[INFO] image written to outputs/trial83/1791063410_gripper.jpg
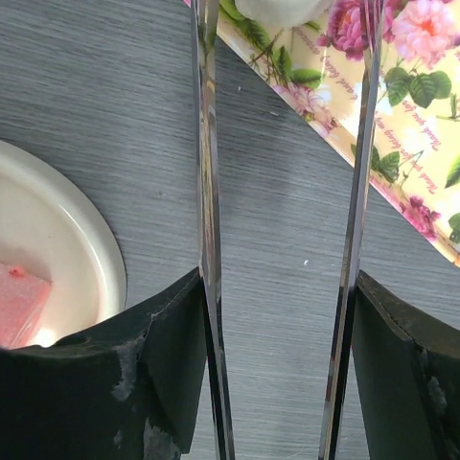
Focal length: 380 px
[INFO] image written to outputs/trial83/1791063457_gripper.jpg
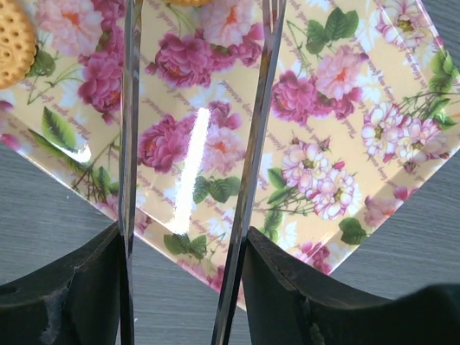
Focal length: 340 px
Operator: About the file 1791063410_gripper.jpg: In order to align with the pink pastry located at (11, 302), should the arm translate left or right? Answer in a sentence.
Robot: To grasp the pink pastry located at (11, 302), the jaws have to slide left.
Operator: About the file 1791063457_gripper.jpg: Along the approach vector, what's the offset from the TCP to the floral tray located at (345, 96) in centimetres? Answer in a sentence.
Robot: The remaining forward travel before the fingers are even with the floral tray located at (345, 96) is 10.5 centimetres.
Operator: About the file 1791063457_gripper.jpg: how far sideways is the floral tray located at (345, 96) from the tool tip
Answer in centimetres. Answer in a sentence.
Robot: The lateral move that lines the hand up with the floral tray located at (345, 96) is 10.3 centimetres right.
